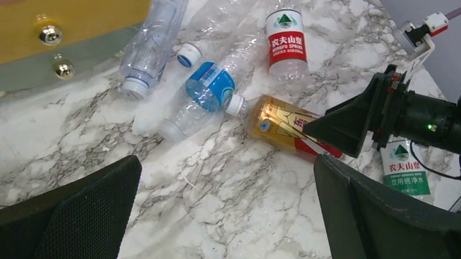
Considering only straight-line distance, is the marble at (224, 231) more than 18 in from the gripper's fingertips? True or false? false
Someone wants to drag the white bottle cap at (133, 87) to the marble at (224, 231). Do they drag it right or left in the picture? right
which way does the white bottle cap at (133, 87) move in the image to get to the marble at (224, 231), up or down? down
